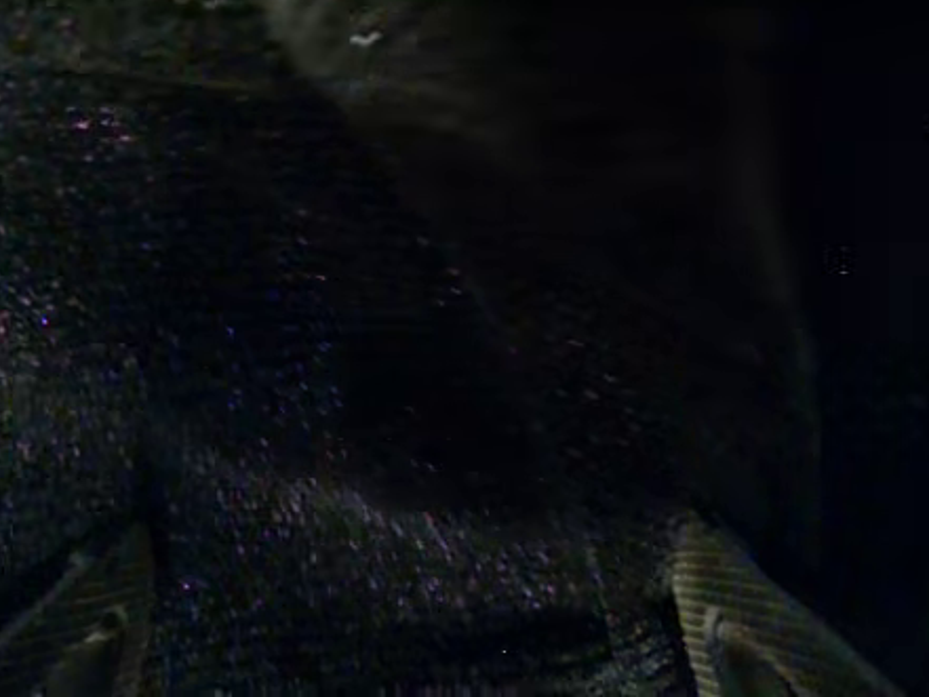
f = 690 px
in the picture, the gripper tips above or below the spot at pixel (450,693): above
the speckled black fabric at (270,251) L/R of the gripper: left
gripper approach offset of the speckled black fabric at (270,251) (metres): 0.019
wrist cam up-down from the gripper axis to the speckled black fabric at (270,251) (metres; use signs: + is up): 0.040
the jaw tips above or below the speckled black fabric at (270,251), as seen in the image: below
